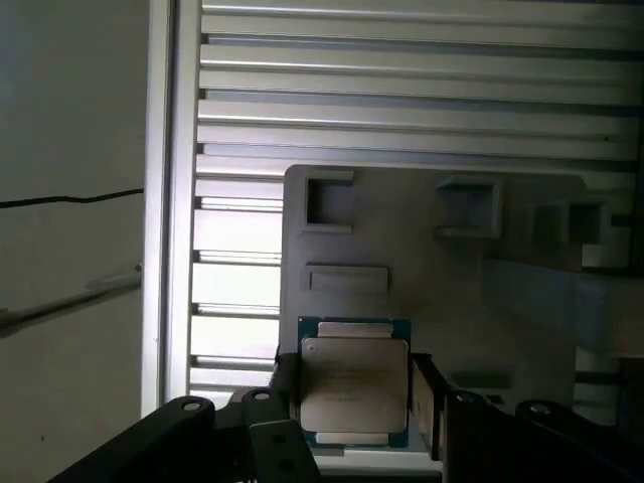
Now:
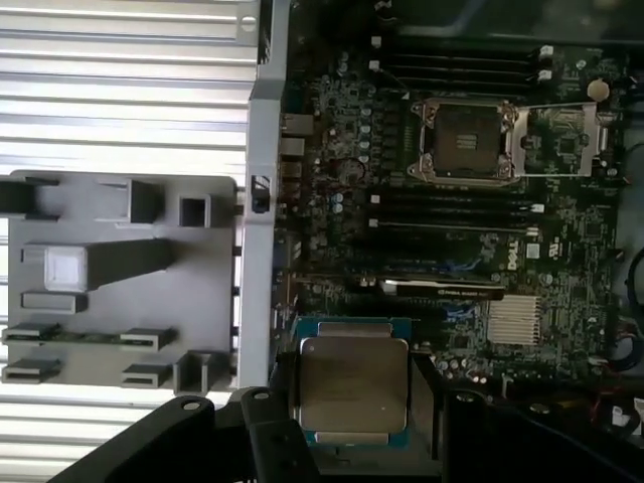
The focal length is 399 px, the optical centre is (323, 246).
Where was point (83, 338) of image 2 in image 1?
hidden
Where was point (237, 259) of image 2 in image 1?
hidden
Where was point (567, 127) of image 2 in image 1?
out of view
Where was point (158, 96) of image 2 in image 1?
[484, 67]
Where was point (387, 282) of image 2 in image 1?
out of view
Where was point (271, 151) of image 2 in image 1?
out of view
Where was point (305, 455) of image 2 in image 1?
on the gripper
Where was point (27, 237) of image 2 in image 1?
[308, 255]
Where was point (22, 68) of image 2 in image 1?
[302, 29]
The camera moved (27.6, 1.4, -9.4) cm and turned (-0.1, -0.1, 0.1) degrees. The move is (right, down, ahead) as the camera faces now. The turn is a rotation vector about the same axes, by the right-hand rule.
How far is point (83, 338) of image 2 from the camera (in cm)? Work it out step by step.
In image 1: hidden, so can't triangulate
Estimated depth ≈ 37.5 cm
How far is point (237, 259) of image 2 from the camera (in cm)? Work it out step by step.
In image 1: hidden, so can't triangulate
Estimated depth ≈ 38.7 cm
